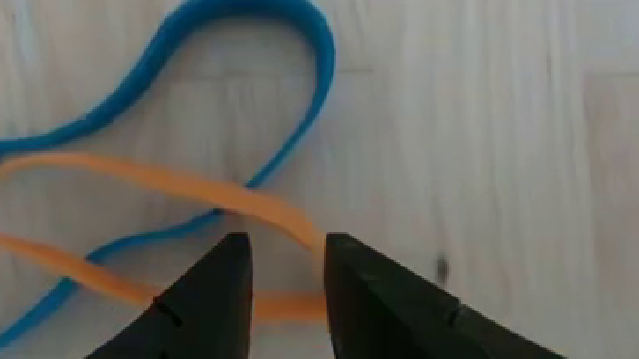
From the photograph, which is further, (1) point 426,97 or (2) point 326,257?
(1) point 426,97

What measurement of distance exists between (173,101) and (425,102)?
55mm

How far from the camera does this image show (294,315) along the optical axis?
12.5cm

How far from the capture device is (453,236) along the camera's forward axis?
0.13 m

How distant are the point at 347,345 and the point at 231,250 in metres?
0.02

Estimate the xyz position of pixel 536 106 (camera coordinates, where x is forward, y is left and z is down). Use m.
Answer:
(0.132, -0.047, -0.016)

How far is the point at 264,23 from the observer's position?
12.5 centimetres

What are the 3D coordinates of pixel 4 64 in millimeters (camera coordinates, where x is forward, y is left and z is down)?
(118, 71, -26)

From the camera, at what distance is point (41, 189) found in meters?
0.12

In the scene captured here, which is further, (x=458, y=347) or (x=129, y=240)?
(x=129, y=240)

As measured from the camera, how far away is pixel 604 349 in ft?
0.44

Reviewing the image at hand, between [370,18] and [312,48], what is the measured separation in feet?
0.05

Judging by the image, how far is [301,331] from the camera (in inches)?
4.93

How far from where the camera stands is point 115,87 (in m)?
0.12

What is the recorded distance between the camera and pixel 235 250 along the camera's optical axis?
3.74 inches

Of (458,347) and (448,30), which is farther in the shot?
(448,30)

